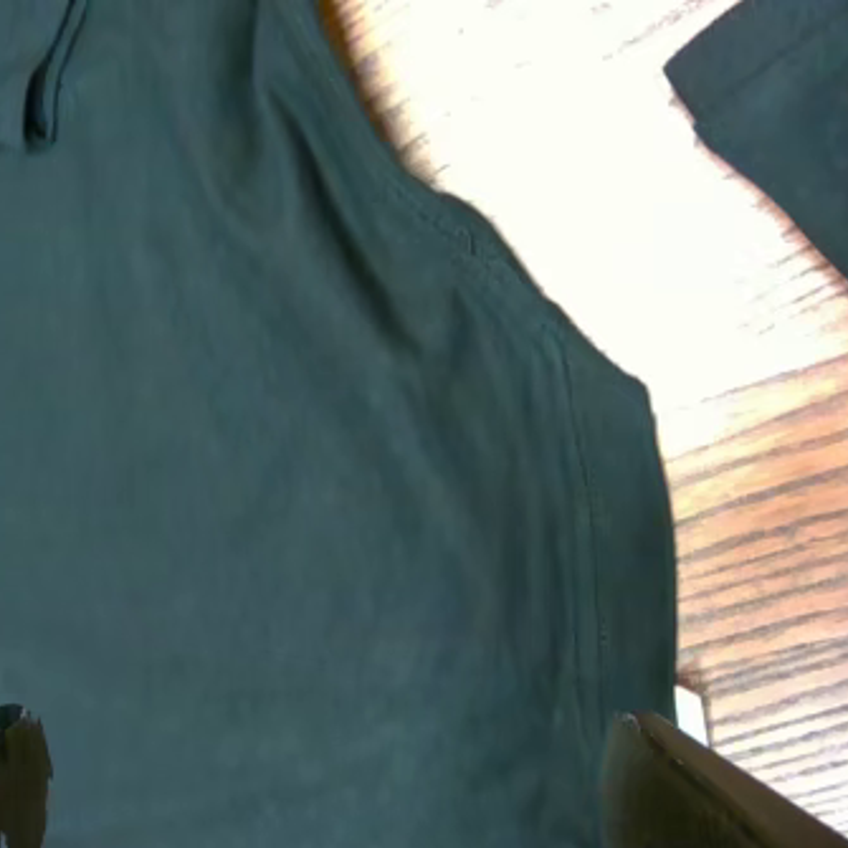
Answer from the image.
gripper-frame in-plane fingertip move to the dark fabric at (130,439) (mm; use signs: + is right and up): -65, -39
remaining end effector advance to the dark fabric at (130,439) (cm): 18.0
